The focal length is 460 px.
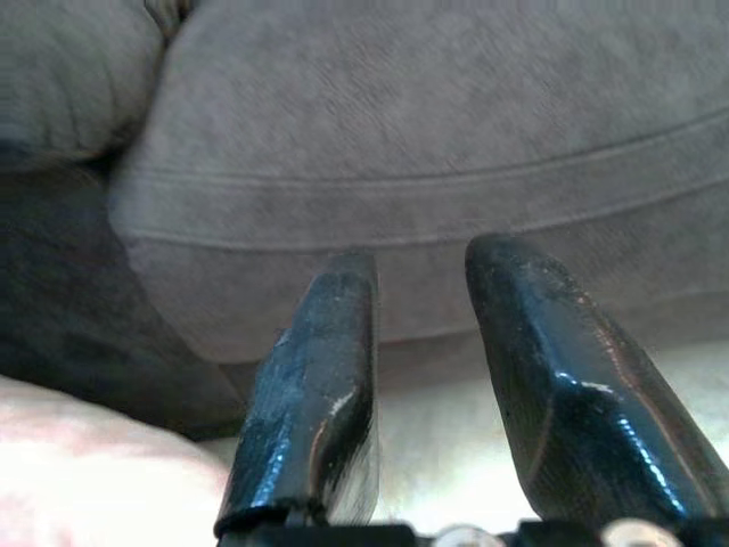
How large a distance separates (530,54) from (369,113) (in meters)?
0.103

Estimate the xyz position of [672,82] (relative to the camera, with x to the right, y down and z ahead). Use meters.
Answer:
(0.182, -0.105, 0.269)

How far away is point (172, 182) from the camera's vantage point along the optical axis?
27.0 cm

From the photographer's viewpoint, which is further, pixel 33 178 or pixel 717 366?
pixel 717 366

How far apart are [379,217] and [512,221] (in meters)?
0.084

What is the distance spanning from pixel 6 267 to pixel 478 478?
0.492 meters

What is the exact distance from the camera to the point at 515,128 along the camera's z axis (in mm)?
268

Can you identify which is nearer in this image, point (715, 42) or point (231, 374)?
point (715, 42)

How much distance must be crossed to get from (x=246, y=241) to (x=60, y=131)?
0.108m

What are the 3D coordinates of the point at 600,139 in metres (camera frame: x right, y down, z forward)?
(0.140, -0.072, 0.270)

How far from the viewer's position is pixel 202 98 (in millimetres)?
282

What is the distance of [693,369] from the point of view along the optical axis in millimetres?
568

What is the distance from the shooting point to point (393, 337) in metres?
0.358

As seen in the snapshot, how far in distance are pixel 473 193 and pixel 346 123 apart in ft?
0.281

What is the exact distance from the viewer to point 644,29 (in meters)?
0.276

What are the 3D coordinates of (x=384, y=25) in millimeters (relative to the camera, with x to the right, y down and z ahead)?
(13, -151, 292)

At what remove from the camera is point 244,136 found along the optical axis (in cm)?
27.1

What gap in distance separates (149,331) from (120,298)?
0.040 meters

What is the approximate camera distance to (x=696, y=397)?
54.4cm

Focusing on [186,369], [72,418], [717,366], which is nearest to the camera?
[72,418]

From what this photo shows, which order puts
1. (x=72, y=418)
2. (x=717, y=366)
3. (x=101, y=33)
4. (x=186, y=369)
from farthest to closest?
(x=717, y=366) > (x=186, y=369) > (x=72, y=418) > (x=101, y=33)

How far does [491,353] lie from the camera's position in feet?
0.258

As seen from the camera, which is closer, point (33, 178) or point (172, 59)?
point (33, 178)
